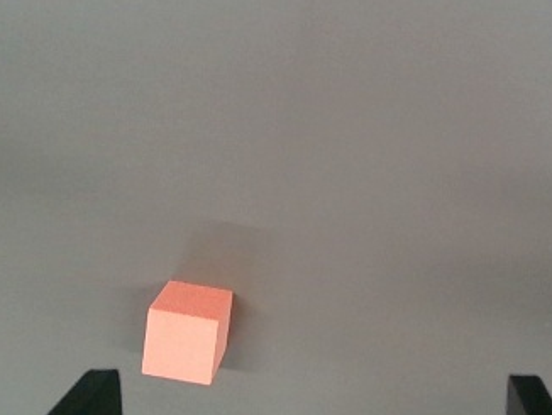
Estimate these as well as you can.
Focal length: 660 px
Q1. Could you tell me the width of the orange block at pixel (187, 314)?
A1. Approximately 6.7 cm

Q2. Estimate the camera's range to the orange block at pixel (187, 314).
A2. Approximately 55.7 cm

